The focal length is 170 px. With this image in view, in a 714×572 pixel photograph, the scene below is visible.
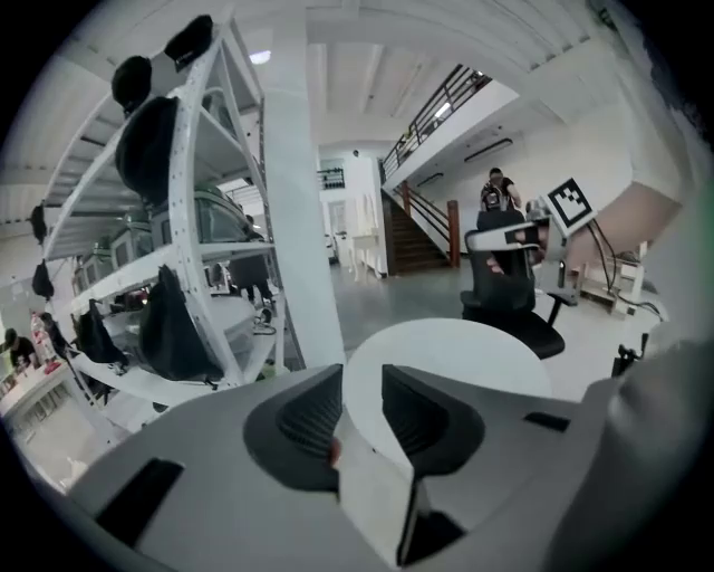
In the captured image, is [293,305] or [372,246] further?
[372,246]

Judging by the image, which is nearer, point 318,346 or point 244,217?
point 244,217

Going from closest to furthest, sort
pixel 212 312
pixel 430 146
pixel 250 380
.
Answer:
pixel 212 312, pixel 250 380, pixel 430 146

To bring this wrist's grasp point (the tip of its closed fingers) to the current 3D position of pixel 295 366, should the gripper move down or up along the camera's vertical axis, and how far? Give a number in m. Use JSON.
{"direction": "down", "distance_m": 0.435}

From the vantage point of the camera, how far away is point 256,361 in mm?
528

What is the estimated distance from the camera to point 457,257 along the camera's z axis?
2939 millimetres

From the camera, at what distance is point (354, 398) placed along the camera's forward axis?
0.323 m

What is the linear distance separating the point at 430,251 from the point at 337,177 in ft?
14.354

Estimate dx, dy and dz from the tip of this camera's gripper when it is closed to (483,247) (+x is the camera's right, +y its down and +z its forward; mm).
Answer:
(180, -111, 106)

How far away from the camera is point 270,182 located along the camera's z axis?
1.969 ft

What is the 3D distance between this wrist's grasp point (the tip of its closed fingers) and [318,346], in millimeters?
800

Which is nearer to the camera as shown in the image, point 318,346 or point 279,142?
point 279,142

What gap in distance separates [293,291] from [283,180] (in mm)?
487

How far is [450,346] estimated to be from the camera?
1.447 feet

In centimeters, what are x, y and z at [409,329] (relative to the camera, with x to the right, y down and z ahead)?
(17.5, 14.8, 55.0)

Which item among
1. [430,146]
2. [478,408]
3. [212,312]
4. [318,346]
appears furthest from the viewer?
[430,146]

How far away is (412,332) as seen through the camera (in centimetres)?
53.3

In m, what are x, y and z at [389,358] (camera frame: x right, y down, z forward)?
(0.086, 0.199, 0.436)

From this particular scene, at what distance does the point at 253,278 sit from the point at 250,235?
3.805 ft

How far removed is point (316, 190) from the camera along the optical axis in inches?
25.29

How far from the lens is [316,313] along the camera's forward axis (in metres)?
0.782

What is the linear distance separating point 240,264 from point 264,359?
1.314 m

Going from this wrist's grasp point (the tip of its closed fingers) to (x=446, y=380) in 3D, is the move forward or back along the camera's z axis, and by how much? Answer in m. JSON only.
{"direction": "back", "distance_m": 0.043}

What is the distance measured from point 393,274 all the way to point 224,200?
8.659ft

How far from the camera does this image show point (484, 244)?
0.214 metres

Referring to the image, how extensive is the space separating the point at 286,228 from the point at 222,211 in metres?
0.265

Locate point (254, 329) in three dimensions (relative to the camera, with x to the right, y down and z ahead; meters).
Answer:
(-0.451, 0.189, 0.652)
